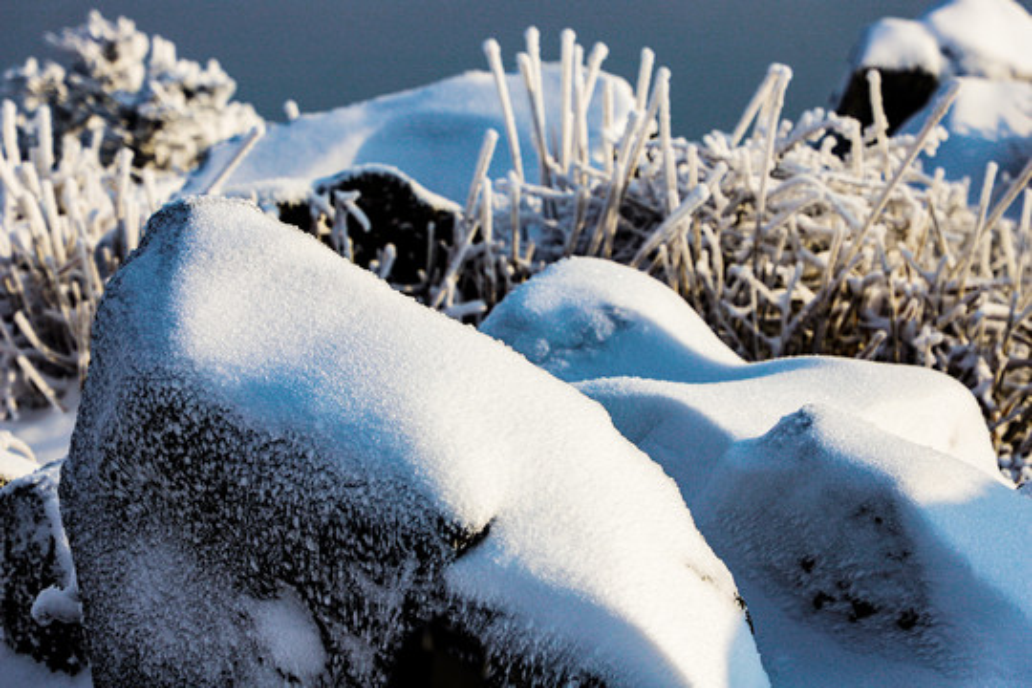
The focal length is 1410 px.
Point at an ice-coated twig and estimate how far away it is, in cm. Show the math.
Pixel: (906, 165)
Edge pixels: (847, 262), (958, 83)
Size in the image = √((958 - 847)² + (262 - 83)²) = 211 px
Physical size ≈ 33.4 cm
Depth = focal length · physical size / size in the image = 1410 · 33.4 / 211 = 223.2 cm
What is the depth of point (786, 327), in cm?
248.8
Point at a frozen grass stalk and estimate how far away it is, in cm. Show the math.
Pixel: (505, 104)
Edge pixels: (490, 39), (522, 178)
Size in the image = √((522 - 490)² + (178 - 39)²) = 143 px
Physical size ≈ 27.4 cm
Depth = focal length · physical size / size in the image = 1410 · 27.4 / 143 = 270.2 cm
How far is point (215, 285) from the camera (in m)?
1.49
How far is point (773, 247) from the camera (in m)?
2.63
